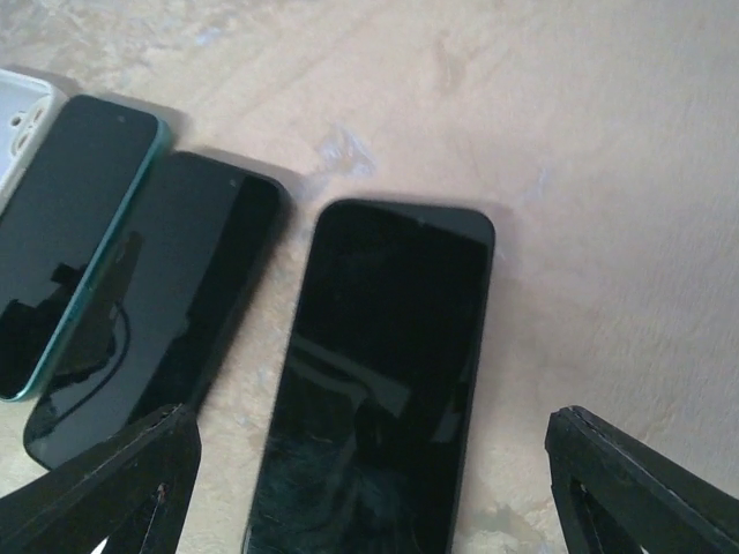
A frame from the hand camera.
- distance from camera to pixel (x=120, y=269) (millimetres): 198
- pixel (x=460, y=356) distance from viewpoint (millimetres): 158
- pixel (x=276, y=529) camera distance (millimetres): 155
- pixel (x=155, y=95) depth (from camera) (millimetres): 235
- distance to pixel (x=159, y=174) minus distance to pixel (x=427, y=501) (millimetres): 58
